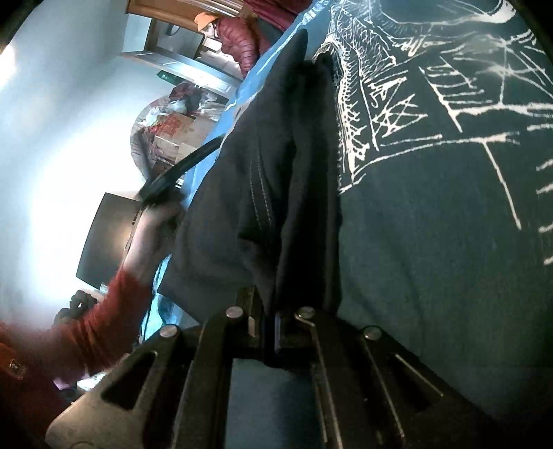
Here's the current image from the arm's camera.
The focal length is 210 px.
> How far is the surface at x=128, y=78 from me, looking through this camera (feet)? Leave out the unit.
5.0
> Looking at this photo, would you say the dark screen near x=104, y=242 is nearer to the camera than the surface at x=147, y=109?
Yes
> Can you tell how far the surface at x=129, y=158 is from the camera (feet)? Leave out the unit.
5.0
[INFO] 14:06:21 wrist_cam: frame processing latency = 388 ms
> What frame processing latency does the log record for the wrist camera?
The log records a frame processing latency of 388 ms.
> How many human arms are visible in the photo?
One human arm is visible.
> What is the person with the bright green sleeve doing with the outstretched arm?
The sleeve is red, not green.
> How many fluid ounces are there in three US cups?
Three US cups contain 24 US fluid ounces.
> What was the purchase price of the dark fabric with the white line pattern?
The photo cannot show that.
